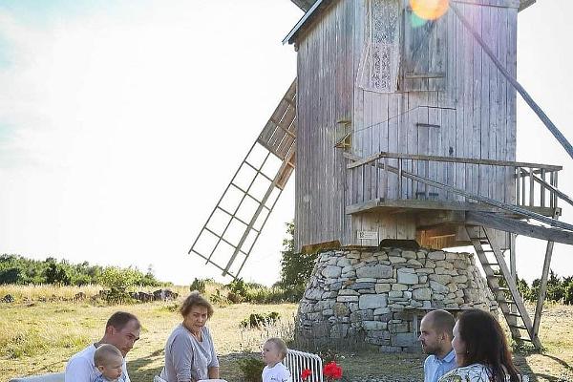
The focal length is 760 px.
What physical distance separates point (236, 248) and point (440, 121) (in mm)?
7257

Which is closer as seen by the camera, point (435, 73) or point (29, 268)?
point (435, 73)

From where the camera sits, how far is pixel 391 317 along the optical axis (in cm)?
1460

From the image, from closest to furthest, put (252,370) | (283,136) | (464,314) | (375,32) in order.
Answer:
(464,314) → (252,370) → (375,32) → (283,136)

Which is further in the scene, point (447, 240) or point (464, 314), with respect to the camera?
point (447, 240)

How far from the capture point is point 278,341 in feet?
24.3

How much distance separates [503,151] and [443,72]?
201 centimetres

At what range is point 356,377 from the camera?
1153cm

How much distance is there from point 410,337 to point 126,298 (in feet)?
52.7

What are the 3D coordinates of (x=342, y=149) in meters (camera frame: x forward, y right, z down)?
(15.08, 1.11, -0.82)

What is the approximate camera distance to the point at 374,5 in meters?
14.7

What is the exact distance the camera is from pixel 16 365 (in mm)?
14289

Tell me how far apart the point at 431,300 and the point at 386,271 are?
40.4 inches

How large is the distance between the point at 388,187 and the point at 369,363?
10.6ft

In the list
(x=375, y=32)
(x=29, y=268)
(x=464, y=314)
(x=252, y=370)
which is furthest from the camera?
(x=29, y=268)

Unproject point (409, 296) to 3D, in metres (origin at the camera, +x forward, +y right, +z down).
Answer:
(14.70, 2.37, 2.03)

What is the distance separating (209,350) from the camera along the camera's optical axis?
6.69 meters

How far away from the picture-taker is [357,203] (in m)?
14.1

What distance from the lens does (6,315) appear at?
22.1 m

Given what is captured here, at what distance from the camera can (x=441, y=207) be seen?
13578 mm

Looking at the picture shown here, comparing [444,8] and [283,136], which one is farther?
[283,136]

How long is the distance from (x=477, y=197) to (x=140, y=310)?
589 inches

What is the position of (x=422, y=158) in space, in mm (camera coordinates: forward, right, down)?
(13148, 2348, -568)
